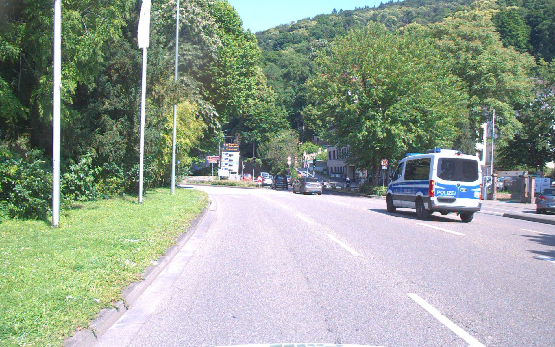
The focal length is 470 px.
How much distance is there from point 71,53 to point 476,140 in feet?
189

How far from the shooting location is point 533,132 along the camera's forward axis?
203 ft

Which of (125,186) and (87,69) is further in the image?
(125,186)

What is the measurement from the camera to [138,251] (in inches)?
312

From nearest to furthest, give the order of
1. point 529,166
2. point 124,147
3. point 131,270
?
point 131,270, point 124,147, point 529,166

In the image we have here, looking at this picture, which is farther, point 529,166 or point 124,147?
point 529,166

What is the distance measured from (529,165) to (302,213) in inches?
2135

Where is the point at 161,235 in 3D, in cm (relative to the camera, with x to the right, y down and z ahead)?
(-256, 132, 992)

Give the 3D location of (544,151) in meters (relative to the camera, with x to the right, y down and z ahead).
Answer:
(33.27, -2.35, 59.13)

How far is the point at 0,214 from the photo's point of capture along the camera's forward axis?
35.1ft

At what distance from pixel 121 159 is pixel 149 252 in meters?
13.3

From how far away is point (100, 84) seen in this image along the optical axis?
17.9m

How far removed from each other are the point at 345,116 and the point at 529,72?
32.0 m

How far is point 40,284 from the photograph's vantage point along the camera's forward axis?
17.7 feet

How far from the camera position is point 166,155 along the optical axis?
104ft

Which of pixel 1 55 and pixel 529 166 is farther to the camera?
pixel 529 166

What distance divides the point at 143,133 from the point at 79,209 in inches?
169

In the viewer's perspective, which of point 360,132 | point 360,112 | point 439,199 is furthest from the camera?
point 360,112

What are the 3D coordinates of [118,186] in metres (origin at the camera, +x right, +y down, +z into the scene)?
(-7.00, 0.63, 19.94)

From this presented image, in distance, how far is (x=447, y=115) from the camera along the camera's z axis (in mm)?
41483

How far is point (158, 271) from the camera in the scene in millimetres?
6843

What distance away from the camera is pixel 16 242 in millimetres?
8594

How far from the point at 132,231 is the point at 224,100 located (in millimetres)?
61762
